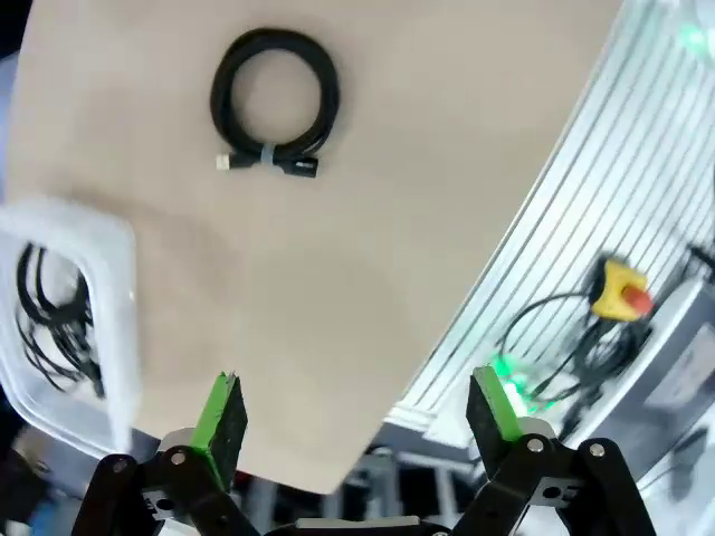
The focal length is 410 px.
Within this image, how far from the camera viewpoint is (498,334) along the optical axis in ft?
2.07

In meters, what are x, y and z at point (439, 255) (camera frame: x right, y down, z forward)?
(0.086, -0.022, 0.409)

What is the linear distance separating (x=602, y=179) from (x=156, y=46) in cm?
58.3

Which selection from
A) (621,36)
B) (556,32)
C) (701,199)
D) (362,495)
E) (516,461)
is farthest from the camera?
(362,495)

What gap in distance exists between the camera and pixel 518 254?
0.56 m

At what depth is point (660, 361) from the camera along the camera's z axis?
577mm

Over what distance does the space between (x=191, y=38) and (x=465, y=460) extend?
2062 millimetres

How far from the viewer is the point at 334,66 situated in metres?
0.32

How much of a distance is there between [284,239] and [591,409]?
2.168ft

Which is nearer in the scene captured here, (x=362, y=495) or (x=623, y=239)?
(x=623, y=239)

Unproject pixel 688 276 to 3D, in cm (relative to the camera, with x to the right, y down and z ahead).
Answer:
(60.4, 0.0, 55.8)

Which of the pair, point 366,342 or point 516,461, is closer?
point 516,461

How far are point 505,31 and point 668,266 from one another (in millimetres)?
522

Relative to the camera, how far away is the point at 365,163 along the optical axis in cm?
36.9

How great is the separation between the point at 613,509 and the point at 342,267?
364 millimetres

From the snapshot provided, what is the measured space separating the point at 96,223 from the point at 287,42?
0.27 m

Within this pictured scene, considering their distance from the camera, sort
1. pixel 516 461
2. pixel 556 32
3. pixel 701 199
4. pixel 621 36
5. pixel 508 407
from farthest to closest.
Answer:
1. pixel 701 199
2. pixel 621 36
3. pixel 556 32
4. pixel 508 407
5. pixel 516 461

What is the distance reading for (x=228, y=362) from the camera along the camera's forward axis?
1.610 feet

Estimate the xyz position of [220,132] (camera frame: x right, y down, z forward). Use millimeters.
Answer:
(-123, -131, 340)

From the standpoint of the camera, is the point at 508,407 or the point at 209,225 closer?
the point at 508,407

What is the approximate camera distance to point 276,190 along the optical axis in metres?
0.38

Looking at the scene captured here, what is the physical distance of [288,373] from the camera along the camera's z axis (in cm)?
49.3

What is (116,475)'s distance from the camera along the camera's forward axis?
0.271 ft
